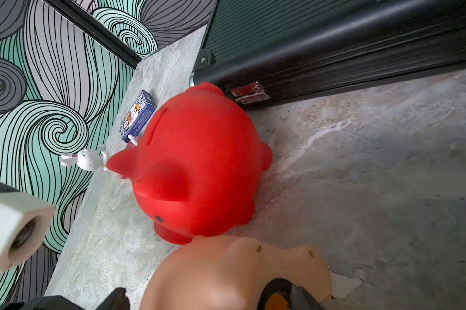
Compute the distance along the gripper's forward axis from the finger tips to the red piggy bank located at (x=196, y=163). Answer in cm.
About 7.6 cm
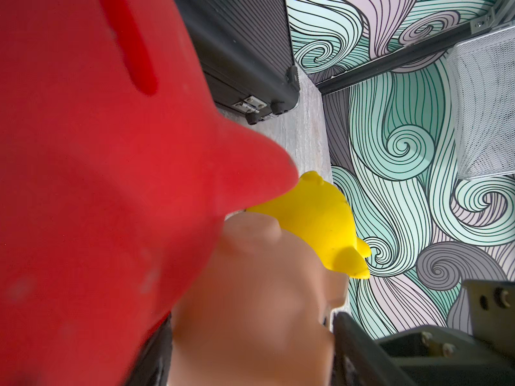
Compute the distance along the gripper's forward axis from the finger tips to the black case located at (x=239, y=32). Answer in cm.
About 12.5 cm
